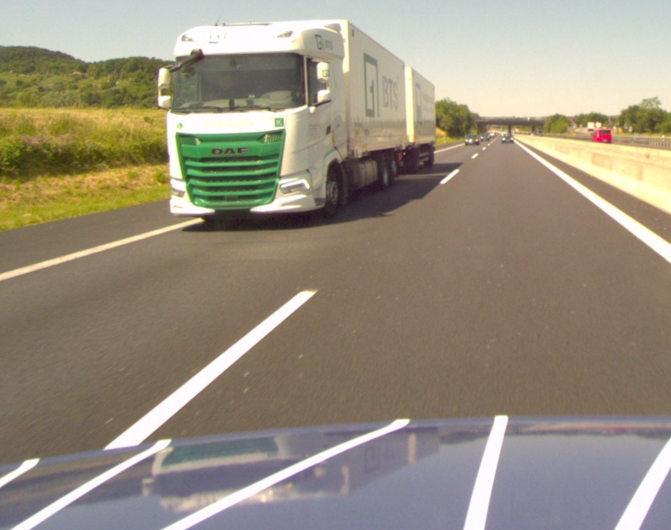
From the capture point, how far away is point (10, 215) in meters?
16.2

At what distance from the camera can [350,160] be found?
1249 cm

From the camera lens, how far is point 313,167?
401 inches

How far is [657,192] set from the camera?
387 inches

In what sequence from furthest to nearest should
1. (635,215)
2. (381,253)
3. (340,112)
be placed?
(340,112) > (635,215) > (381,253)

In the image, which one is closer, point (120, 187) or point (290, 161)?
point (290, 161)

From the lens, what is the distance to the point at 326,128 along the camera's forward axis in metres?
10.6

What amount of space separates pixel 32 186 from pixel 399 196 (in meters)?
10.5

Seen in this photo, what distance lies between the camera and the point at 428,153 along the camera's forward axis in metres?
25.5

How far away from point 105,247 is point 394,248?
4.74m

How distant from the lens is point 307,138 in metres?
9.89

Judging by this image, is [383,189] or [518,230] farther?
[383,189]

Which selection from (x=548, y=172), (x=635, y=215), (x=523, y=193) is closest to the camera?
(x=635, y=215)

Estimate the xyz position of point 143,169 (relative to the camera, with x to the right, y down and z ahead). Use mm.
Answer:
(-6788, -3693, 23718)

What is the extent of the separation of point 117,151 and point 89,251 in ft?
45.5

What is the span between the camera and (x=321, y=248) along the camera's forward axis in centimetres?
901

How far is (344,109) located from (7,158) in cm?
1118

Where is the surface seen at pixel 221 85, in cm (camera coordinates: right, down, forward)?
(-221, -358, 1194)

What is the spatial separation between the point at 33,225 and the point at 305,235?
6411mm

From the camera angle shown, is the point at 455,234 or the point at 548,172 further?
the point at 548,172

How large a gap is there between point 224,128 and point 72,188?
11.4m

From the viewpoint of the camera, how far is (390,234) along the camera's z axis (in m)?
9.59

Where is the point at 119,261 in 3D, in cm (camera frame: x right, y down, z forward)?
(-284, -15, 931)
